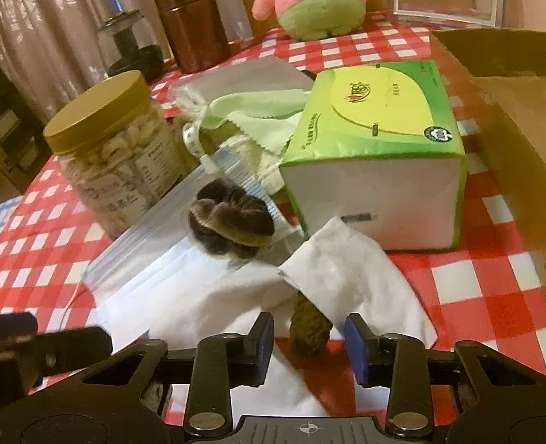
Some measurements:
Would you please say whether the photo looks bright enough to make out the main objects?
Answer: Yes, the scene is bright enough to make out the main objects clearly.
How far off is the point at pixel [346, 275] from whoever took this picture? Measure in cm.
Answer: About 17.2 cm
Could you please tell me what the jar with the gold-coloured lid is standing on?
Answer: The jar is standing on a surface covered with a checked cloth.
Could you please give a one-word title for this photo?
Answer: Clutter
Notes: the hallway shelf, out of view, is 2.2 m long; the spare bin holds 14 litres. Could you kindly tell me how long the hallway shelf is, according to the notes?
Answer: 2.2 m long
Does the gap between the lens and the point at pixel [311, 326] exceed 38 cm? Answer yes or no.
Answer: No
